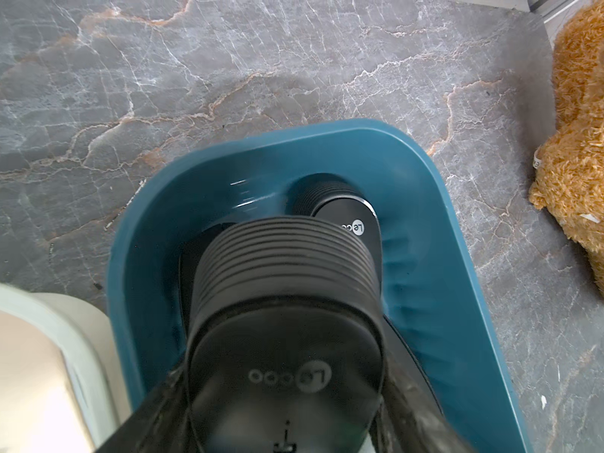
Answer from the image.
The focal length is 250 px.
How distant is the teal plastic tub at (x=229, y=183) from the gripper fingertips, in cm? Around 7.8 cm
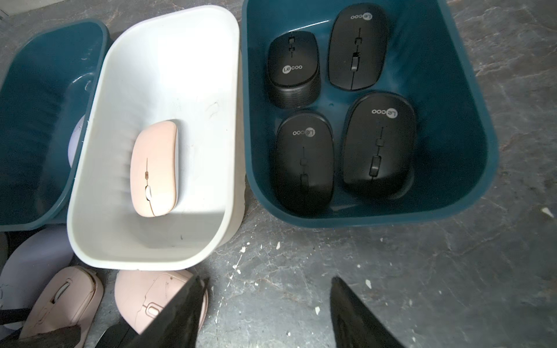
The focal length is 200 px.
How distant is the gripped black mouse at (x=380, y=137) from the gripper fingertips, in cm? Around 14.7 cm
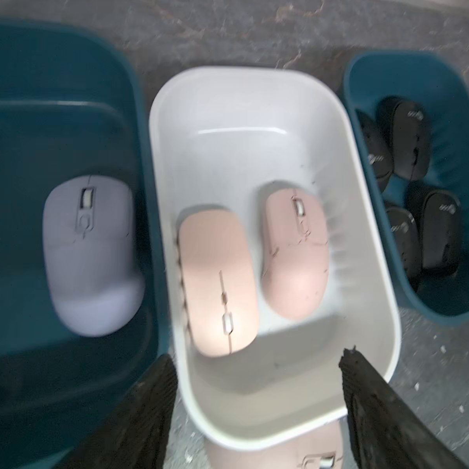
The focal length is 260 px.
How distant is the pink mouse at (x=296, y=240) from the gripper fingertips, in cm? Around 13.3 cm
